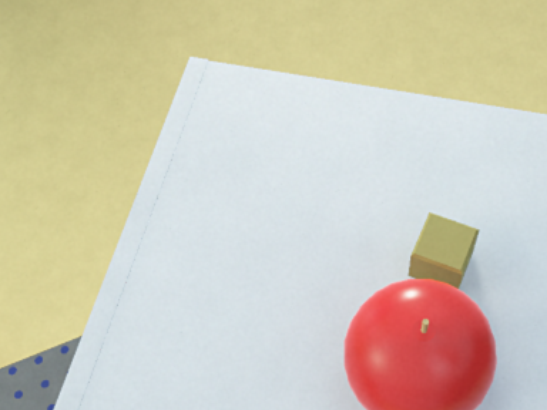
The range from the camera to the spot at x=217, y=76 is 18.6 inches.
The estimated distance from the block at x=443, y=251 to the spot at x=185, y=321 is 5.3 inches.
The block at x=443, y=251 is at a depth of 14.6 inches.
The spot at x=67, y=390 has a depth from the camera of 15.1 inches.
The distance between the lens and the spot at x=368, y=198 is 16.5 inches.
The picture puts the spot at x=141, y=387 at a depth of 15.0 inches.
